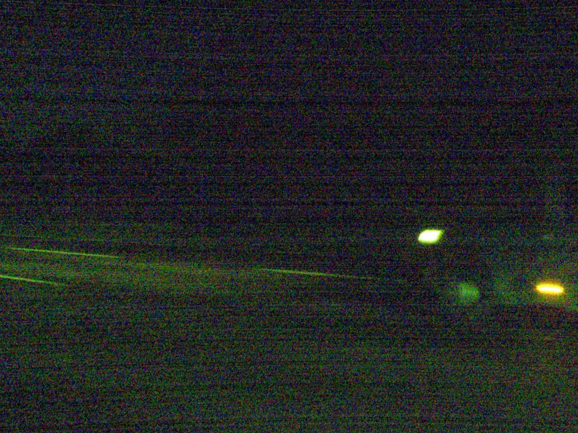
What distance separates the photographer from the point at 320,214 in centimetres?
2206

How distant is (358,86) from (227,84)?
5413 mm

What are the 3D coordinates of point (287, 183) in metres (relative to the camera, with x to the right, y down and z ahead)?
(0.00, -1.19, 20.57)

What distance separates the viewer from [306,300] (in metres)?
8.64

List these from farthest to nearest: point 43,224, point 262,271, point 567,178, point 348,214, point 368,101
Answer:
1. point 43,224
2. point 348,214
3. point 368,101
4. point 262,271
5. point 567,178

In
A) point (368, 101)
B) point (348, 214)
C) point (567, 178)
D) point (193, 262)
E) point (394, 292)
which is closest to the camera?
point (567, 178)

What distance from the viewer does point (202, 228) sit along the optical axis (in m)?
22.0

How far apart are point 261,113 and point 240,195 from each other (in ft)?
11.4

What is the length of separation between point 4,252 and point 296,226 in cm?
913

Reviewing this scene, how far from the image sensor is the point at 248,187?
2880 cm

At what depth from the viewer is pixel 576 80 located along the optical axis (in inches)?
736

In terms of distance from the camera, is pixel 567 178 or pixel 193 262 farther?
pixel 193 262

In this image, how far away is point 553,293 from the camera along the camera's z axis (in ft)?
19.8

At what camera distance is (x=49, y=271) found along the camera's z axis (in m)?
13.0

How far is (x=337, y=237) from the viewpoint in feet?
57.9

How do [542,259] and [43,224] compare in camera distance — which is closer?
[542,259]

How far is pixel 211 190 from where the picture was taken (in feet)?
79.3

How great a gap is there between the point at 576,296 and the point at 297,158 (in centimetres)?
1675

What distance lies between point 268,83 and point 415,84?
699 cm

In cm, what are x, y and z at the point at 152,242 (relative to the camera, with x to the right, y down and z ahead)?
(-533, 98, 2228)

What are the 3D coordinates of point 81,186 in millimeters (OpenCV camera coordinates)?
(-14294, -2068, 39746)

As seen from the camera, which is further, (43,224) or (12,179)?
(12,179)

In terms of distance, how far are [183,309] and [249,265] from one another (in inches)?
230
